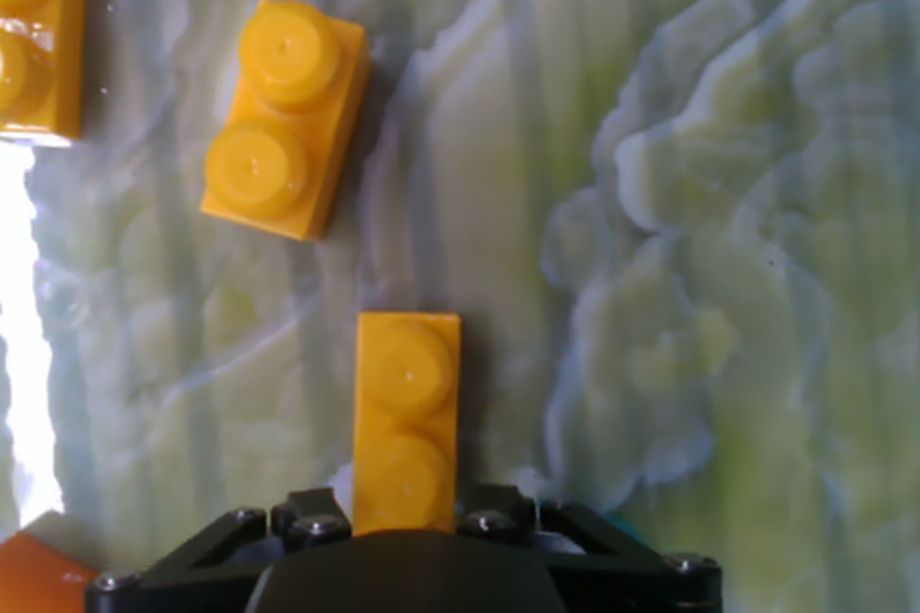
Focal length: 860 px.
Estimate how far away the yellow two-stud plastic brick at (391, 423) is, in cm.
24.5
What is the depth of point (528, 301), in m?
0.281
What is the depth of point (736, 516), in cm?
28.1
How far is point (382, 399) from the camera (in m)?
0.239
